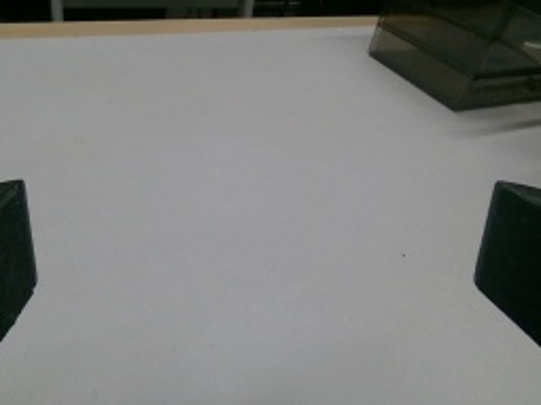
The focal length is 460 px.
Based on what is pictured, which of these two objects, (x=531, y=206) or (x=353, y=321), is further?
(x=353, y=321)

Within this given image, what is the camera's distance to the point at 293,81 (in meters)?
0.436

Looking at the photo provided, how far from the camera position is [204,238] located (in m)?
0.252

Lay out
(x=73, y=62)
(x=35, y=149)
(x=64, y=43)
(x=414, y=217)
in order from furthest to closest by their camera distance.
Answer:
1. (x=64, y=43)
2. (x=73, y=62)
3. (x=414, y=217)
4. (x=35, y=149)

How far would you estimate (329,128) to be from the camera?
378 mm

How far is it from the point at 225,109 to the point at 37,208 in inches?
6.95

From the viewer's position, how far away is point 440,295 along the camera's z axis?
256mm

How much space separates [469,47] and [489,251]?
37.9cm

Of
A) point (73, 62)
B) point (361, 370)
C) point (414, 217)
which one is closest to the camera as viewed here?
point (361, 370)

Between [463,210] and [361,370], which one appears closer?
[361,370]

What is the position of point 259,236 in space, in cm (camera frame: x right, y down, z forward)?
(-0.7, 1.9, 26.2)

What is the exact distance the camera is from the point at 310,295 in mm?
236

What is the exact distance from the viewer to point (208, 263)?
0.780 ft

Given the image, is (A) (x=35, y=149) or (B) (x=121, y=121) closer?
(A) (x=35, y=149)

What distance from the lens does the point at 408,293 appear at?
0.252 meters

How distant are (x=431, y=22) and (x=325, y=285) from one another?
31.9cm

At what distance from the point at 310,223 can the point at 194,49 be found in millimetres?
259

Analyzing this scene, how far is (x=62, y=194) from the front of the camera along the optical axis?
0.254 metres

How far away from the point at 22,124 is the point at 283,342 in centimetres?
22.8

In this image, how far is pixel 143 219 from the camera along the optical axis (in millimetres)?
252

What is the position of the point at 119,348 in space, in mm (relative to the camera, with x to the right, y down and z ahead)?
(-64, 62, 190)

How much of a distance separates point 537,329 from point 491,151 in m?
0.348

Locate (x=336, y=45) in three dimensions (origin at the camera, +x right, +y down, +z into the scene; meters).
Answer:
(0.074, -0.181, 0.535)
